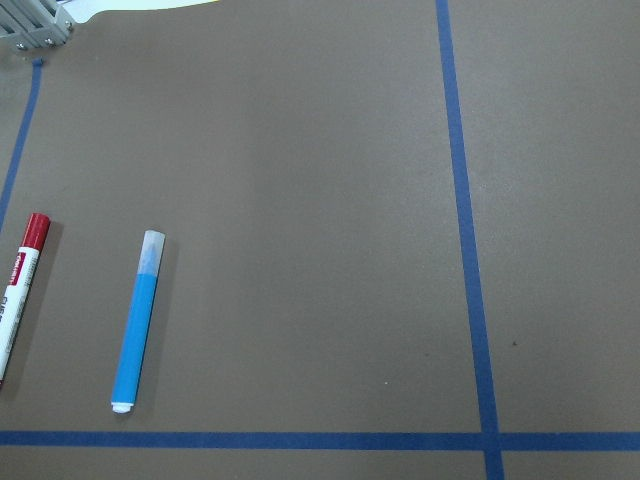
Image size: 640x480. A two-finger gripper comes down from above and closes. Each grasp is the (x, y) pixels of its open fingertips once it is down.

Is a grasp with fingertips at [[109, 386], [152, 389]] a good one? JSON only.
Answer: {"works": false, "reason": "off_balance"}

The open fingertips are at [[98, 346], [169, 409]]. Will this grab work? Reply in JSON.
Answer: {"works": true}

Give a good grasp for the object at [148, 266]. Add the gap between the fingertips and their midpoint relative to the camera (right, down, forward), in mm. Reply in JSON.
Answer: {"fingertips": [[123, 317], [164, 317]], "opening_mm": 34, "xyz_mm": [-133, 60, 347]}

